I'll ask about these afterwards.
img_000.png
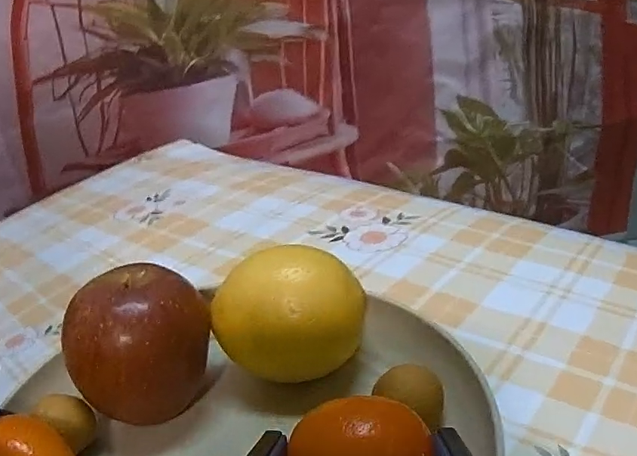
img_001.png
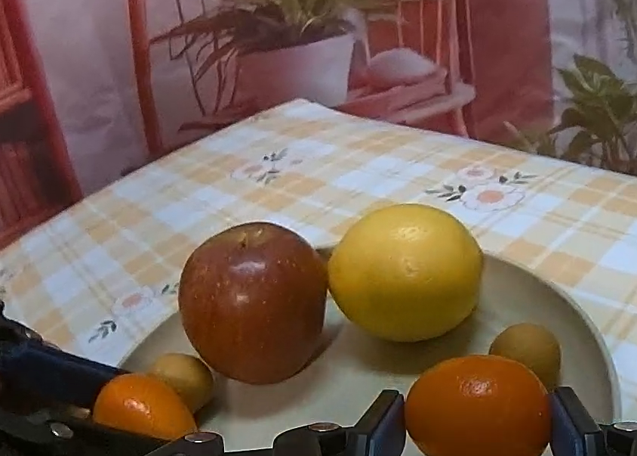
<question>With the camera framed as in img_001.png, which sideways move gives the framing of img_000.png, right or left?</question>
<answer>right</answer>
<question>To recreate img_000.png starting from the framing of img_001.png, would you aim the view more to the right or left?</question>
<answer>right</answer>
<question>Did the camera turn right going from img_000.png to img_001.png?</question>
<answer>no</answer>
